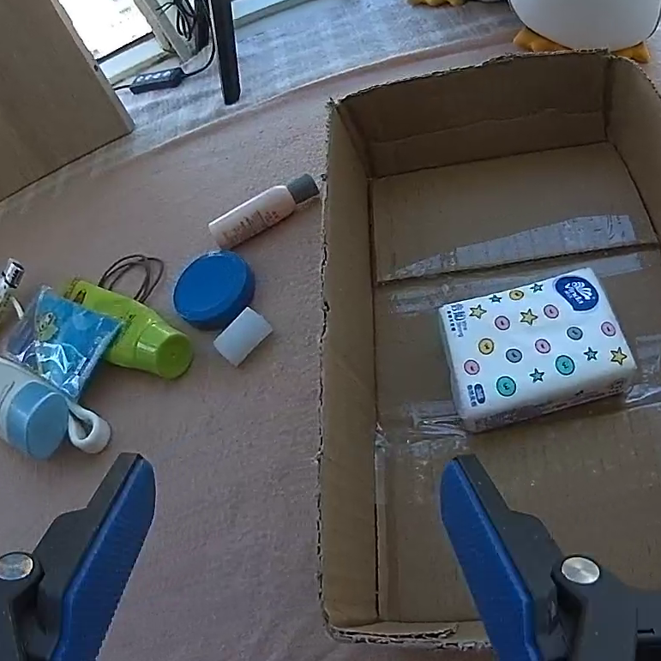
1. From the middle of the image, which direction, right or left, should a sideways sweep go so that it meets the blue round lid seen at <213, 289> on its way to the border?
left
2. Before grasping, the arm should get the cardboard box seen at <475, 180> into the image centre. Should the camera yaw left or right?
right
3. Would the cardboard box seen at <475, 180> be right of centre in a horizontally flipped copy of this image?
no
